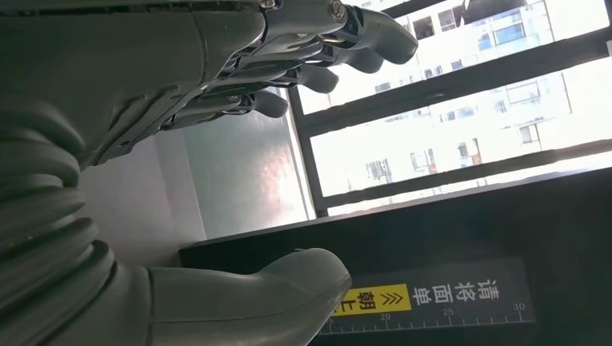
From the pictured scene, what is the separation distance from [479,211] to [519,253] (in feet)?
0.118

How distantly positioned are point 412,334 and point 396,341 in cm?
1.4

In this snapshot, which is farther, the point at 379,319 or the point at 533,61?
the point at 533,61

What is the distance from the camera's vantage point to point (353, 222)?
0.862 ft

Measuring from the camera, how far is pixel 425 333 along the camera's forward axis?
0.245 meters

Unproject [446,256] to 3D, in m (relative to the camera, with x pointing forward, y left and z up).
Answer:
(0.238, -0.098, -0.058)

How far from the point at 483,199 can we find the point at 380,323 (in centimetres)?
11.7

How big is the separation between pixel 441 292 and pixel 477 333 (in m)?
0.036

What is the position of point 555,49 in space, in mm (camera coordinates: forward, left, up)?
(1836, -1355, 669)

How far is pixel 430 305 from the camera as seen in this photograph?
24.3cm

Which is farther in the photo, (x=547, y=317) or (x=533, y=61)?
(x=533, y=61)

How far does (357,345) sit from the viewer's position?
0.264 meters

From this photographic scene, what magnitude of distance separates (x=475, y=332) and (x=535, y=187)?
106 millimetres

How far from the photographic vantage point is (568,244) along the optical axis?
0.211 m

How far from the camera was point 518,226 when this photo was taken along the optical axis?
22.2cm

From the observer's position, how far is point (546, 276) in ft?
0.709

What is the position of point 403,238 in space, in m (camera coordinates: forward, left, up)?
(0.249, -0.070, -0.047)

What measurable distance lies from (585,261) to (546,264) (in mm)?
21

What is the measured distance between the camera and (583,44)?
1.793 m

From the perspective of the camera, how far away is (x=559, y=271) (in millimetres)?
213

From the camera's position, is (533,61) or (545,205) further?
(533,61)
